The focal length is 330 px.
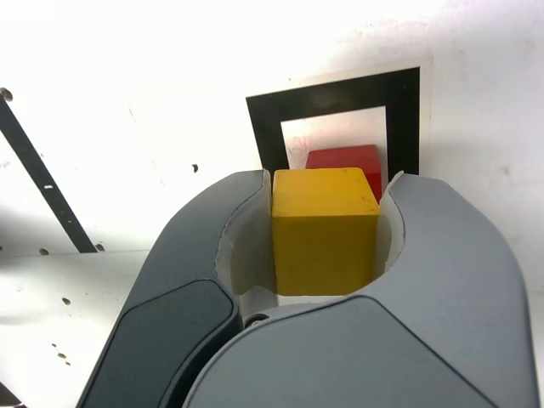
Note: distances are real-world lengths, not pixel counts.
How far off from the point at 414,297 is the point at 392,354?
0.044ft

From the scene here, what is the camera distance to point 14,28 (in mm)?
203

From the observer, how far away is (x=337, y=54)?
17.9 centimetres

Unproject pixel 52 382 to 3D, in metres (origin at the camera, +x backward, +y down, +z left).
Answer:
(-0.456, 0.247, 0.301)

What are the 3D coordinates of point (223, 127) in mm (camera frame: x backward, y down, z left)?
(-212, -49, 29)

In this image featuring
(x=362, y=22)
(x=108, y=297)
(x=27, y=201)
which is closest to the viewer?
(x=362, y=22)

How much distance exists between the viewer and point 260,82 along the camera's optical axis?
0.193 meters

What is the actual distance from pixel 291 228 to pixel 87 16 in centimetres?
17.9

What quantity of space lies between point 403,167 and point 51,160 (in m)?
0.254

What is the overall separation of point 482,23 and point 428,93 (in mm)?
38

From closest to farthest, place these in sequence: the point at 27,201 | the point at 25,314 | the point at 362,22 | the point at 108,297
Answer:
1. the point at 362,22
2. the point at 27,201
3. the point at 108,297
4. the point at 25,314

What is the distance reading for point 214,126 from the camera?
213 millimetres

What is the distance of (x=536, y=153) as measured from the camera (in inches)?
7.34

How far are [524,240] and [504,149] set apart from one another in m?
0.070

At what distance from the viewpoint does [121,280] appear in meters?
0.312

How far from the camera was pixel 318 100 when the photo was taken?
19.3 centimetres

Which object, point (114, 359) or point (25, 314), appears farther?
point (25, 314)

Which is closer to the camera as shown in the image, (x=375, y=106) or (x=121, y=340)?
(x=121, y=340)

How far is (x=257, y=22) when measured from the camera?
0.177 meters

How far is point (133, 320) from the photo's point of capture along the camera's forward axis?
6.9 centimetres

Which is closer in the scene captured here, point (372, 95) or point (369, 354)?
point (369, 354)

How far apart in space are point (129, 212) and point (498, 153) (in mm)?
258

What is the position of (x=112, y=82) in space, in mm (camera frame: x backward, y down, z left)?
(-210, -78, 100)
